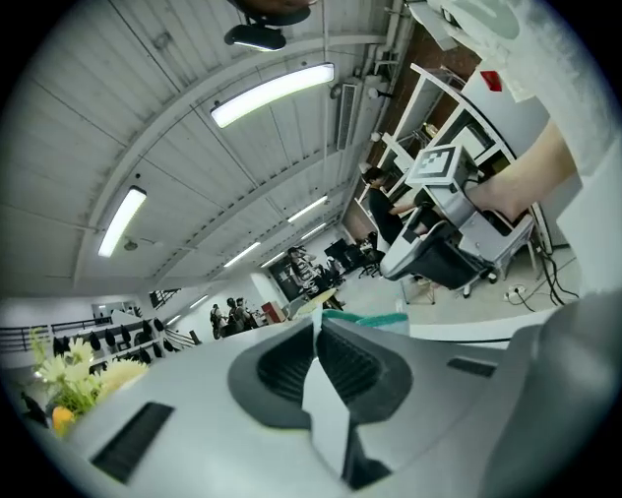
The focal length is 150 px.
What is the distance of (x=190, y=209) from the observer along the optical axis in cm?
196.2

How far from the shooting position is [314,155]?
2.546 meters

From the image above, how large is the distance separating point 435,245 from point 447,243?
19mm

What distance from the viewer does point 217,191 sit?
6.767 feet

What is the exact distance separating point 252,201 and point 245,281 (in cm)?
321.2

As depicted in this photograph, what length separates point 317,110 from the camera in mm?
1661

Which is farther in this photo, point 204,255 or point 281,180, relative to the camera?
point 204,255

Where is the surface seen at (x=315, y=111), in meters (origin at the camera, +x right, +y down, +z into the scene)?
(0.059, -1.961, 1.664)

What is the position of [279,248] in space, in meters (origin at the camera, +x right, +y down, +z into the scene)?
(-1.142, -0.016, 5.239)

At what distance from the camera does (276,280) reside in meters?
5.392

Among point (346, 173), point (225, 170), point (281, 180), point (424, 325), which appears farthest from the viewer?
point (346, 173)

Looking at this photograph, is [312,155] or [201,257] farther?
[201,257]

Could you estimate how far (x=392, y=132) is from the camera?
2068mm

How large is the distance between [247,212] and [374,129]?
3084mm

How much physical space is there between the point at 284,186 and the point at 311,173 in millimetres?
682

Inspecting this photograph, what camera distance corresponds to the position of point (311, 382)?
1.210 ft

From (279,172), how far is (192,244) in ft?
7.350

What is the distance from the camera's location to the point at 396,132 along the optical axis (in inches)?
55.07

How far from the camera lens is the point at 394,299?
2.091m

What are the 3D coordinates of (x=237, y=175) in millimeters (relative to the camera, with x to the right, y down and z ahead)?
(-1142, -1140, 2039)

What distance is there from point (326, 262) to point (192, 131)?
4898mm

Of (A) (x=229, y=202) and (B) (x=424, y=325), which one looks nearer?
(B) (x=424, y=325)

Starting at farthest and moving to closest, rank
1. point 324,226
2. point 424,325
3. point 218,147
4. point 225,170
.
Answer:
point 324,226
point 225,170
point 218,147
point 424,325
